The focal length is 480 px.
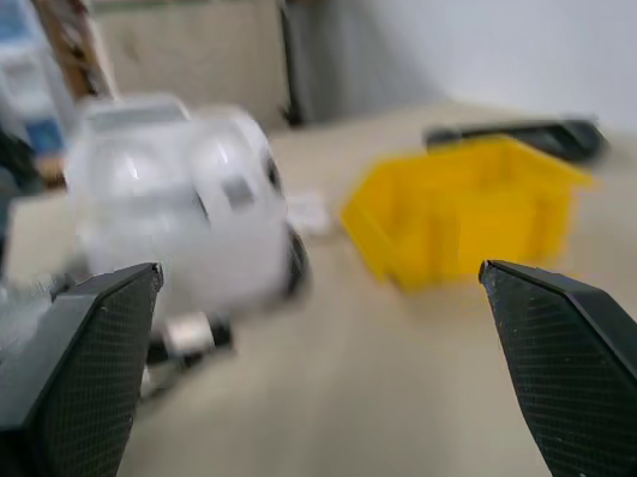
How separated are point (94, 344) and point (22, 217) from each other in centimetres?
67.6

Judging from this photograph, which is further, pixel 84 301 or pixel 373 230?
pixel 373 230

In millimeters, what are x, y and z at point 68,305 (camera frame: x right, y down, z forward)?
(-39, 10, 72)

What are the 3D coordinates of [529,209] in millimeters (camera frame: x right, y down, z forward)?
(168, -23, 383)

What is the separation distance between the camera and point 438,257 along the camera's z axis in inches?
15.08

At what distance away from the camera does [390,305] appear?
376 millimetres

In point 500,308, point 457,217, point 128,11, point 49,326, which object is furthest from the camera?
point 128,11

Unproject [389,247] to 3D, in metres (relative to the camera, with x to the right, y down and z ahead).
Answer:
(0.055, 0.007, 0.369)

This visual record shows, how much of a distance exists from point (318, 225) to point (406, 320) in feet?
0.516

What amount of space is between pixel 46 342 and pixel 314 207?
439mm

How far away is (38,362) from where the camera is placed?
0.198 feet

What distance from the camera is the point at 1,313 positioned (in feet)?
0.789

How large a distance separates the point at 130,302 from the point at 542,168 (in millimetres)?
427

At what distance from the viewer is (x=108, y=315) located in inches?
2.91

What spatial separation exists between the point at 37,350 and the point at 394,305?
331 millimetres

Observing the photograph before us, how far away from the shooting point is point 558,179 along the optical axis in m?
0.412

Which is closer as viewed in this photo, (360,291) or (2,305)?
(2,305)

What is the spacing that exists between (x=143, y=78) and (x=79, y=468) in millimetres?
1052

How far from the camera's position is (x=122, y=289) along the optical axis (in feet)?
0.267

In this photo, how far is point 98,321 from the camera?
7.0 centimetres

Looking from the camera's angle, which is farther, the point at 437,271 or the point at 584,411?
the point at 437,271

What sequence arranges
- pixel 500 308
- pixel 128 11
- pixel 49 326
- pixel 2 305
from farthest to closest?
pixel 128 11 > pixel 2 305 > pixel 500 308 > pixel 49 326

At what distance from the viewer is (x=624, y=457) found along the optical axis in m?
0.062
